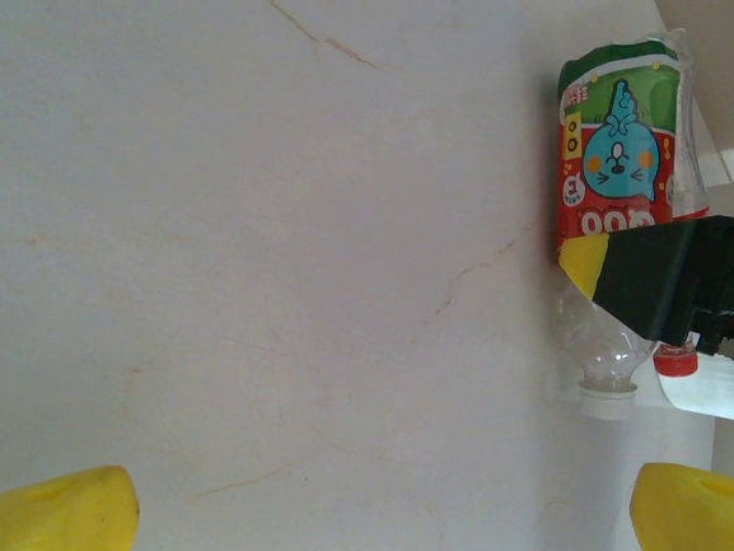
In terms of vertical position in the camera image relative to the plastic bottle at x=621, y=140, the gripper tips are further down.
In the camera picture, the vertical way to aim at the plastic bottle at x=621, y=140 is up.
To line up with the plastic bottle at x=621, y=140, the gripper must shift right.
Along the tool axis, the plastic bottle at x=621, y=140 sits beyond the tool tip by 7.6 inches.
